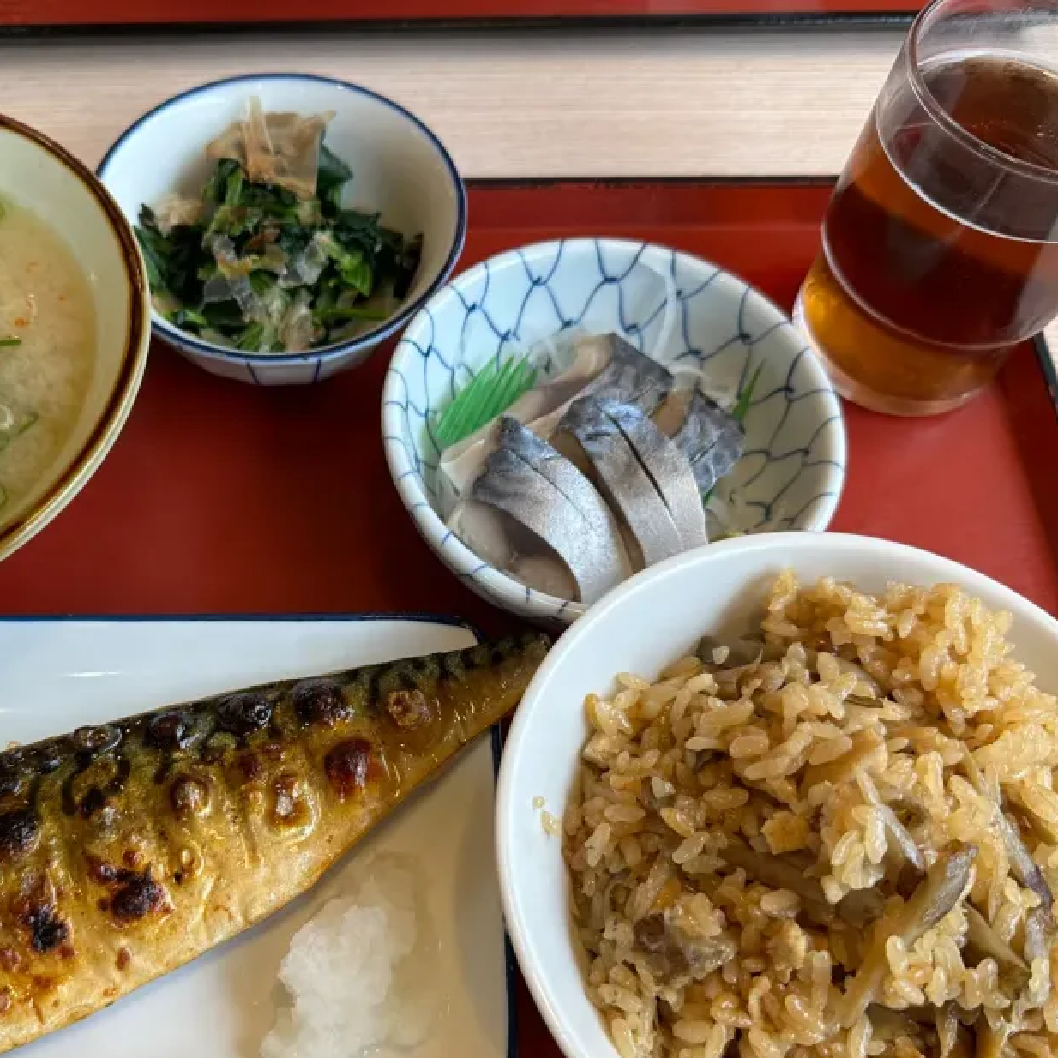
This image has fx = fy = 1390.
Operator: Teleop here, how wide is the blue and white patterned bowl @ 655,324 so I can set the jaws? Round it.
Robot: Best guess: 12 centimeters.
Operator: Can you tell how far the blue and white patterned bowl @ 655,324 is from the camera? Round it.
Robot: Estimated at 38 centimeters.
